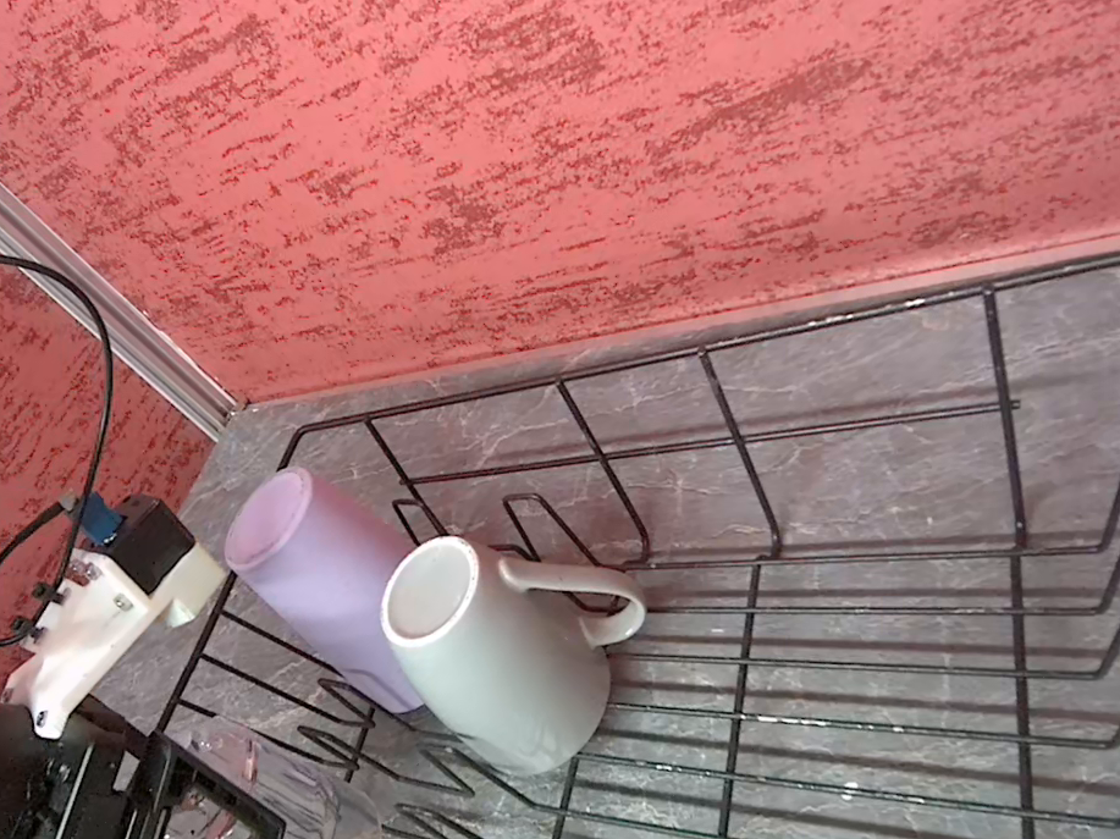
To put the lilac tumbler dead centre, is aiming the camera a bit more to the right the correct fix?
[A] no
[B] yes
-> A
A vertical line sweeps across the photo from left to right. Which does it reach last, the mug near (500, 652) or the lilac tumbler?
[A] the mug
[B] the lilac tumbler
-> A
